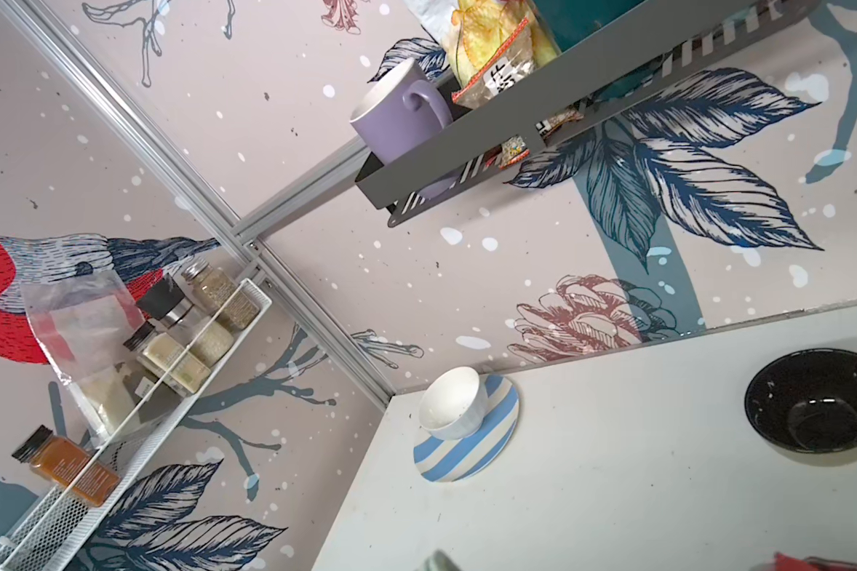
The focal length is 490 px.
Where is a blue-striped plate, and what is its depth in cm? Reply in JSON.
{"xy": [446, 459], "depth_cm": 77.9}
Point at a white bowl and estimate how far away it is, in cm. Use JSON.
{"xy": [456, 398], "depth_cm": 80.3}
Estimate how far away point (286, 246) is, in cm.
87.0
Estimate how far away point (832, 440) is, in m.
0.453
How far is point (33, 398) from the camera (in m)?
0.632
